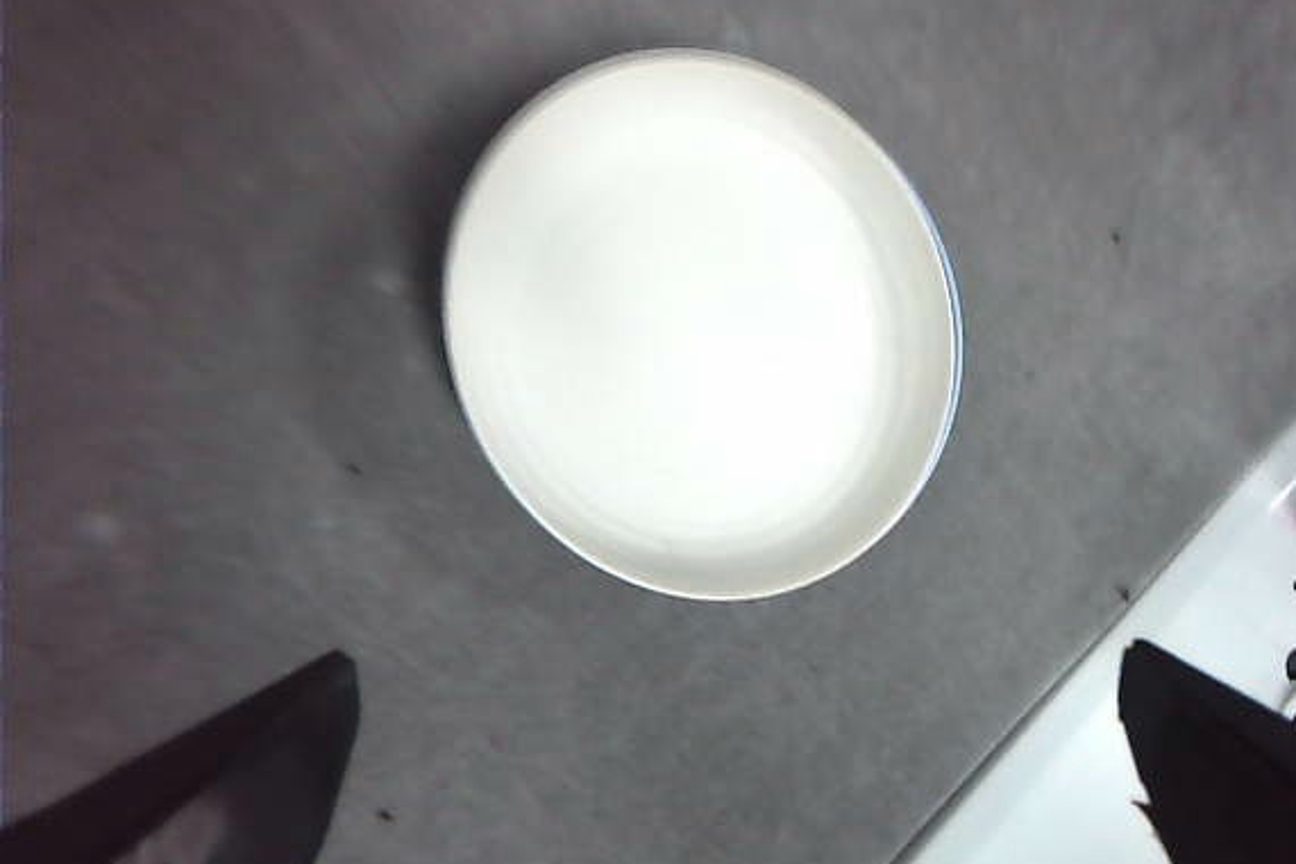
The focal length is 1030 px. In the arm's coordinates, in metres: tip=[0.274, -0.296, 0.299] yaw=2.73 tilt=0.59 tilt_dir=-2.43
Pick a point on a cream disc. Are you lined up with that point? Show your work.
Cream disc: at (702, 320)
Going straight down, the gripper lands at: (544, 627)
Error right in the picture ≈ 0.058 m
Error up in the picture ≈ 0.118 m
Picture right, in the arm's axes = (cos(yaw), sin(yaw)) = (cos(2.73), sin(2.73)) = (-0.916, 0.400)
Picture up, in the arm's axes = (-sin(yaw), cos(yaw)) = (-0.400, -0.916)
Move = error right · picture right + error up · picture up = 0.058 · (-0.916, 0.400) + 0.118 · (-0.400, -0.916) = (-0.100, -0.085) m
New position = tip + move = (0.274, -0.296) + (-0.100, -0.085) = (0.174, -0.381) m
Length of the move = √((-0.100)² + (-0.085)²) = 0.131 m
Lined up (within 0.02 m)? 0.131 ≥ 0.02, so no
